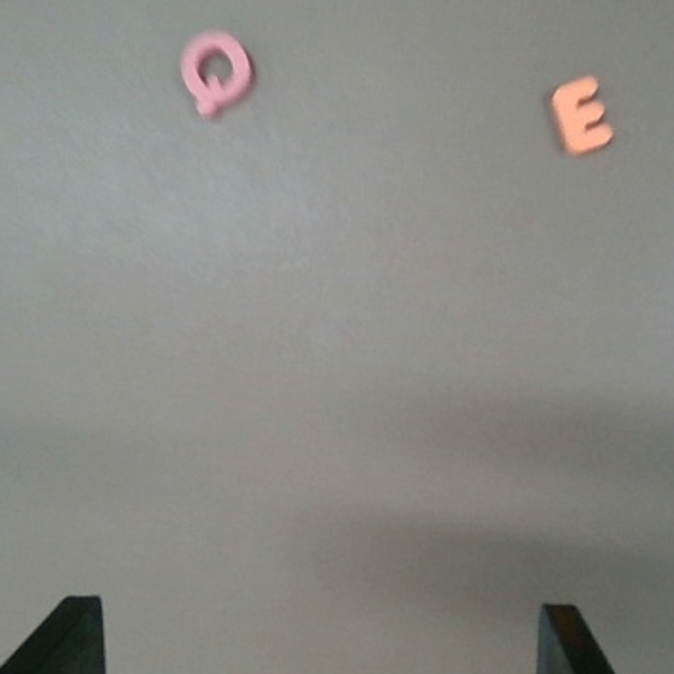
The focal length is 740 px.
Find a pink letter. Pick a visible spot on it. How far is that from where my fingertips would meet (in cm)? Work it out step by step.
Where the fingertips would meet: at (322, 639), depth: about 16.4 cm
Pink letter: at (212, 92), depth: about 35.2 cm
Forward = object depth - fingertip depth = 35.2 - 16.4 = 18.8 cm
Right of the fingertips: about -6.4 cm
Down from the fingertips: about -19.0 cm
Distance = sqrt(forward^2 + right^2 + down^2) = sqrt(18.8^2 + (-6.4)^2 + (-19.0)^2) = 27.5 cm
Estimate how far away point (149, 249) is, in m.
0.366
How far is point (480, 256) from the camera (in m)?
0.359
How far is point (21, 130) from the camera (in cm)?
36.5
